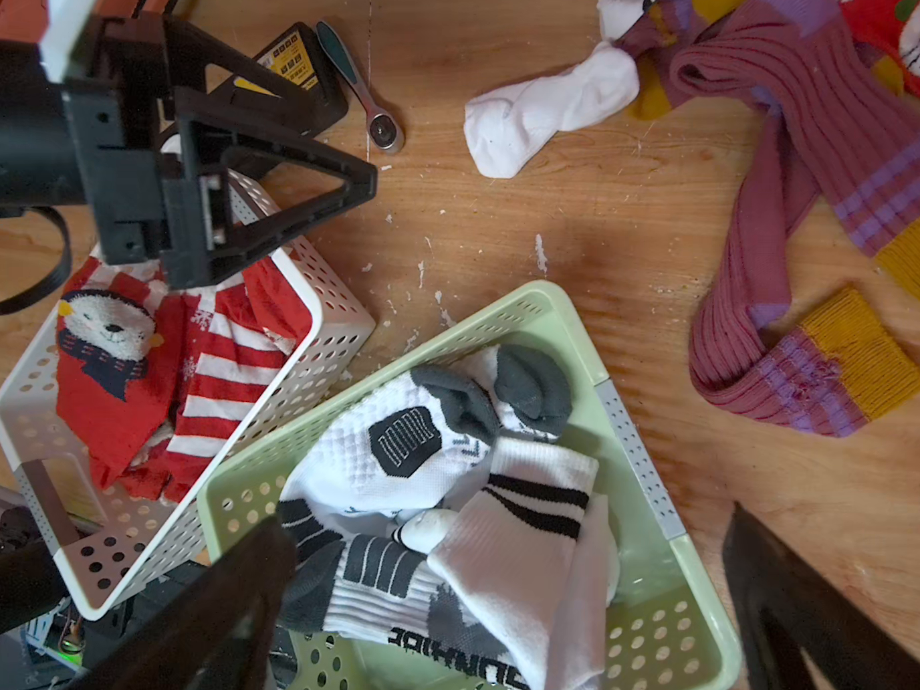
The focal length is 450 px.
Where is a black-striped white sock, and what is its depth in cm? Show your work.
Location: (502, 556)
Edges: (436, 546), (568, 575)
Apparent size = sqrt((568 - 436)^2 + (575 - 546)^2) = 135 px
Physical size: about 7.5 cm
Depth = focal length * physical size / apparent size = 450 * 7.5 / 135 = 25.0 cm
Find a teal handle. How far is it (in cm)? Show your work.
Location: (328, 38)
Edges: (318, 22), (356, 84)
Apparent size = sqrt((356 - 318)^2 + (84 - 22)^2) = 73 px
Physical size: about 7.0 cm
Depth = focal length * physical size / apparent size = 450 * 7.0 / 73 = 43.2 cm
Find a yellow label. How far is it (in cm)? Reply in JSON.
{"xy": [288, 61], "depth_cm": 40.6}
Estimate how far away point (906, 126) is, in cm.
27.3
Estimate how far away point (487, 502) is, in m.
0.282
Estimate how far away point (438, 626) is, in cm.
25.6
